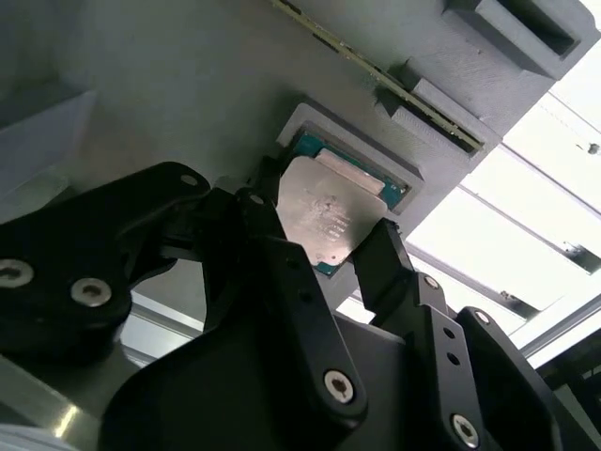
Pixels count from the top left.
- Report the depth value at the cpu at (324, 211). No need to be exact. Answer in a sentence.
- The camera sees the cpu at (324, 211) at a depth of 14 cm.
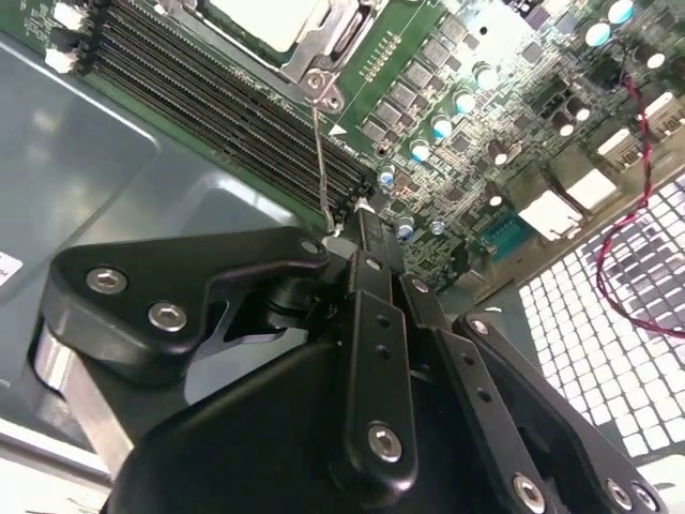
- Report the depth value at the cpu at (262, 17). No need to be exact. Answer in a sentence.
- The camera sees the cpu at (262, 17) at a depth of 17 cm.
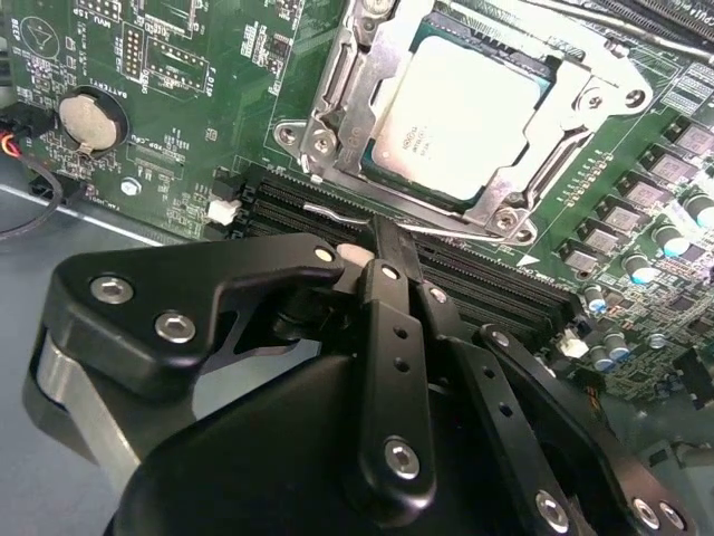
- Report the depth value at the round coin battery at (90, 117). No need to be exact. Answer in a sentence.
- The camera sees the round coin battery at (90, 117) at a depth of 15 cm.
